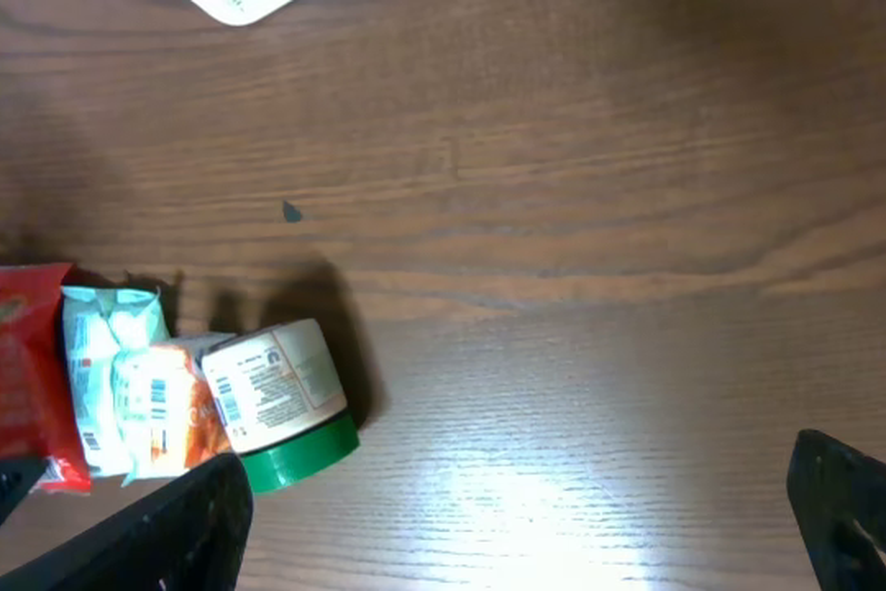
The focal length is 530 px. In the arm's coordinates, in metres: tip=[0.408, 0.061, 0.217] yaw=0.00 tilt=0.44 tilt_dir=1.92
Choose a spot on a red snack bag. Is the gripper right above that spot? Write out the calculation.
Red snack bag: pixel (30, 426)
Spot straight below the gripper: (569, 347)
Gap right in the picture ≈ -0.352 m
Gap up in the picture ≈ -0.058 m
Picture right, in the arm's axes = (cos(yaw), sin(yaw)) = (cos(0.00), sin(0.00)) = (1.000, 0.000)
Picture up, in the arm's axes = (-sin(yaw), cos(yaw)) = (0.000, 1.000)
Move = gap right * picture right + gap up * picture up = -0.352 * (1.000, 0.000) + (-0.058) * (0.000, 1.000) = (-0.352, -0.058) m
Target = tip + move = (0.408, 0.061) + (-0.352, -0.058) = (0.056, 0.003) m
Length of the move = sqrt((-0.352)^2 + (-0.058)^2) = 0.357 m
Lined up (within 0.02 m)? 0.357 >= 0.02, so no
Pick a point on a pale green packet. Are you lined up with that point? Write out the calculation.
Pale green packet: pixel (110, 317)
Spot straight below the gripper: (569, 347)
Gap right in the picture ≈ -0.293 m
Gap up in the picture ≈ 0.015 m
Picture right, in the arm's axes = (cos(yaw), sin(yaw)) = (cos(0.00), sin(0.00)) = (1.000, 0.000)
Picture up, in the arm's axes = (-sin(yaw), cos(yaw)) = (0.000, 1.000)
Move = gap right * picture right + gap up * picture up = -0.293 * (1.000, 0.000) + 0.015 * (0.000, 1.000) = (-0.293, 0.015) m
Target = tip + move = (0.408, 0.061) + (-0.293, 0.015) = (0.115, 0.076) m
Length of the move = sqrt((-0.293)^2 + 0.015^2) = 0.293 m
Lined up (within 0.02 m)? 0.293 >= 0.02, so no
